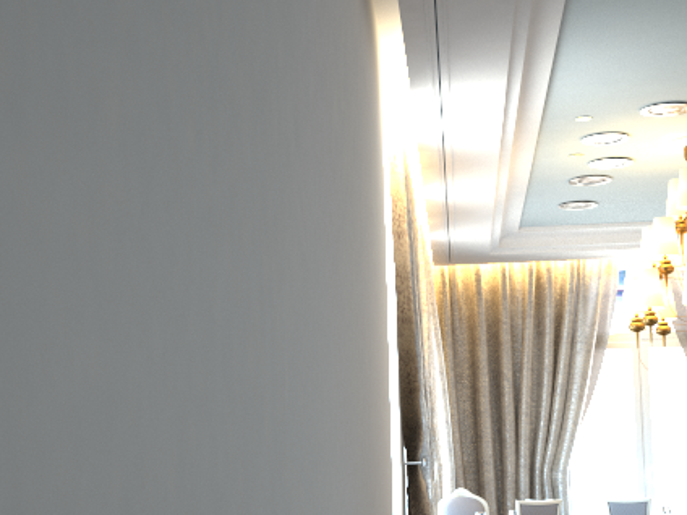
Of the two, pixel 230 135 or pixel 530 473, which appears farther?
pixel 530 473

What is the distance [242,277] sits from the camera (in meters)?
3.41

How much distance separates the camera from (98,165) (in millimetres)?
2050

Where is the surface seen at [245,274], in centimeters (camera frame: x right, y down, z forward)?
(-24, 4, 346)

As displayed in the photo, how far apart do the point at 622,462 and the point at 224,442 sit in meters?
22.3

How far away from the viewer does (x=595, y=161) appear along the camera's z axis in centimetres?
1400

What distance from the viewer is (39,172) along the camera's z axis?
5.75 feet

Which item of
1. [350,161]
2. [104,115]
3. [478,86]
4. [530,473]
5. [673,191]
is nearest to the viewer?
[104,115]

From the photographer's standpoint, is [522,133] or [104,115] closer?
[104,115]

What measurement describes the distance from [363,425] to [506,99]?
13.8ft

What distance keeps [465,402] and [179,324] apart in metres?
15.9

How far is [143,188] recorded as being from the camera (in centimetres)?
235

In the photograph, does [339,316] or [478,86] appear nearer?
[339,316]

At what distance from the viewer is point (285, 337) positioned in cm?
423

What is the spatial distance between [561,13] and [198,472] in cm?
738

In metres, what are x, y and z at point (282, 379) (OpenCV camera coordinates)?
(-0.17, 0.35, 4.11)

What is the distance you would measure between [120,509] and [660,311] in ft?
39.3

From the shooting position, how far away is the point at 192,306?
2739 millimetres

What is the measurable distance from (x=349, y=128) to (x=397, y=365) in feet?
16.2

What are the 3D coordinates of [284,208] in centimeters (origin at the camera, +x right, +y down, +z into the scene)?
(-18, -15, 432)

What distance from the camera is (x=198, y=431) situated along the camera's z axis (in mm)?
2750

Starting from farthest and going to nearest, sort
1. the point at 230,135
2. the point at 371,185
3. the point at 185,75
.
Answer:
1. the point at 371,185
2. the point at 230,135
3. the point at 185,75

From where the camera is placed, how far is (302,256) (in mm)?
4771
